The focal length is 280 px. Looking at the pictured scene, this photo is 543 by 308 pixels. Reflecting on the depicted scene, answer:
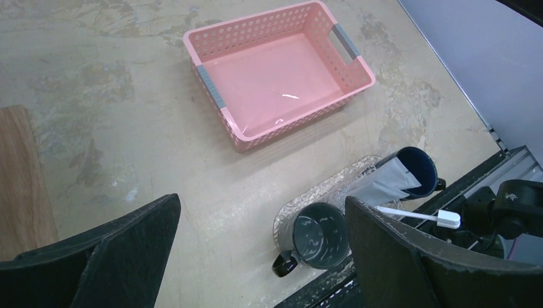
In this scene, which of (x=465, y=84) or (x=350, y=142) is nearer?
(x=350, y=142)

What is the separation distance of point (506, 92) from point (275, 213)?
2.139 ft

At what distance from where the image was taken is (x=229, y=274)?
0.418 metres

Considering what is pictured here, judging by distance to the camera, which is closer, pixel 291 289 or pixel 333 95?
pixel 291 289

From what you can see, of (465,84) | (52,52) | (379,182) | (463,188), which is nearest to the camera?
(379,182)

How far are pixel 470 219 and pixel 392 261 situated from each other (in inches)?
22.22

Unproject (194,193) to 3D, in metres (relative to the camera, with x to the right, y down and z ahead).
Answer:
(-0.130, 0.061, 0.444)

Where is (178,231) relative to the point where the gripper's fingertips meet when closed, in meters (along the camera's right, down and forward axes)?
(-0.140, 0.091, 0.271)

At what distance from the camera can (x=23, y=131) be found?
0.396m

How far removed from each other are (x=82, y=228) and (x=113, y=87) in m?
0.231

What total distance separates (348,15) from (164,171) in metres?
0.567

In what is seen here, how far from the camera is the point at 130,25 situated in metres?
0.511

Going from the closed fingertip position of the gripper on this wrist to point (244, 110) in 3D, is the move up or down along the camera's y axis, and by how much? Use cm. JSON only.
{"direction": "up", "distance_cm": 10.8}

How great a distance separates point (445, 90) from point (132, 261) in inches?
30.98

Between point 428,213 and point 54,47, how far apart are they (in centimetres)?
75.1

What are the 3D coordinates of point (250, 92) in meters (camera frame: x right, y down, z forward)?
(-0.047, -0.121, 0.530)

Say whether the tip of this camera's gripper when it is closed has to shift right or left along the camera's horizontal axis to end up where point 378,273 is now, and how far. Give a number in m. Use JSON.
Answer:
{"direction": "right", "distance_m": 0.045}

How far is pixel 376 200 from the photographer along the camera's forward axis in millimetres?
371

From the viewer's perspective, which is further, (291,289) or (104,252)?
(291,289)

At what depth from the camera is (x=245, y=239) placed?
1.451ft

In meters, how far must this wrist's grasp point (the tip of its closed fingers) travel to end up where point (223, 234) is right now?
0.313

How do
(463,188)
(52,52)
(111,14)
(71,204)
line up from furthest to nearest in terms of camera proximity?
(463,188), (111,14), (52,52), (71,204)

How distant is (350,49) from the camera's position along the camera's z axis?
529 millimetres

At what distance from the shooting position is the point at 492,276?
4.9cm

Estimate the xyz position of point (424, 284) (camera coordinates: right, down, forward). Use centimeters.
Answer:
(3.9, 3.3, 7.1)

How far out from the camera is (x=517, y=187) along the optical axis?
1.512 ft

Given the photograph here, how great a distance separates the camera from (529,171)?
26.14 inches
